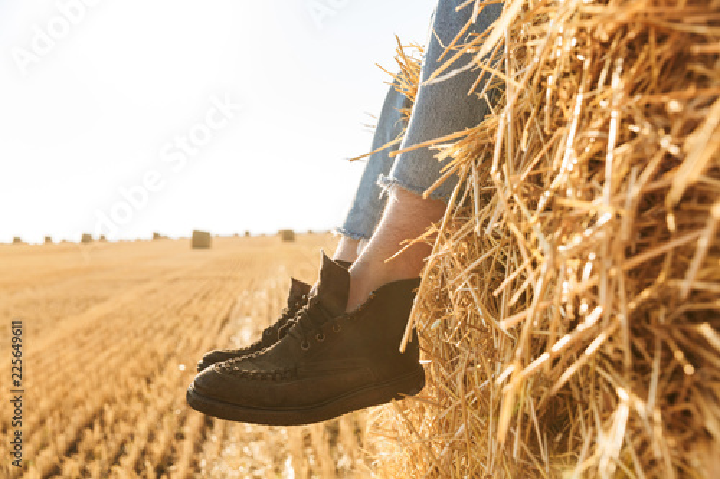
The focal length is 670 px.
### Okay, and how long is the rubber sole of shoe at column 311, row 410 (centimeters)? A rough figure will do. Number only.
27

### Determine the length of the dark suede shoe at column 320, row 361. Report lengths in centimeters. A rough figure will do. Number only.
27

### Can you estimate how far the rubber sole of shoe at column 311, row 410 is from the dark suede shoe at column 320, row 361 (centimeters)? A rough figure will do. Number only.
6

